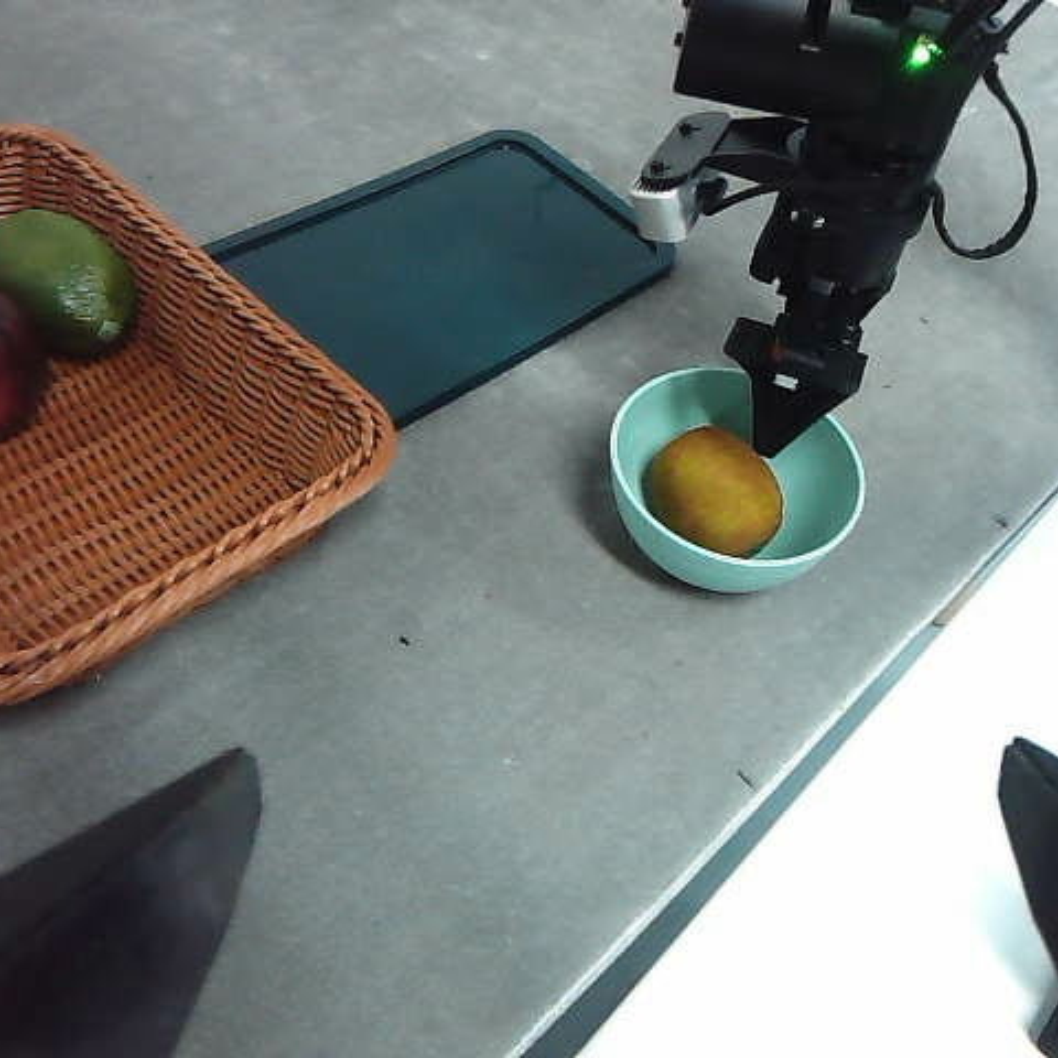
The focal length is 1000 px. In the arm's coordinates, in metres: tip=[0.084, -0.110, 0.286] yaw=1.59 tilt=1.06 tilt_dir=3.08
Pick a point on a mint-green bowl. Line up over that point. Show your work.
Mint-green bowl: pixel (821, 536)
Where the gripper would land: below the picture
Gap right in the picture ≈ 0.121 m
Gap up in the picture ≈ 0.238 m
Picture right, in the arm's axes = (cos(yaw), sin(yaw)) = (cos(1.59), sin(1.59)) = (-0.019, 1.000)
Picture up, in the arm's axes = (-sin(yaw), cos(yaw)) = (-1.000, -0.019)
Move = gap right · picture right + gap up · picture up = 0.121 · (-0.019, 1.000) + 0.238 · (-1.000, -0.019) = (-0.240, 0.116) m
Target = tip + move = (0.084, -0.110) + (-0.240, 0.116) = (-0.156, 0.006) m
Distance to move = √((-0.240)² + 0.116²) = 0.267 m
Already lined up (within 0.02 m)? 0.267 ≥ 0.02, so no
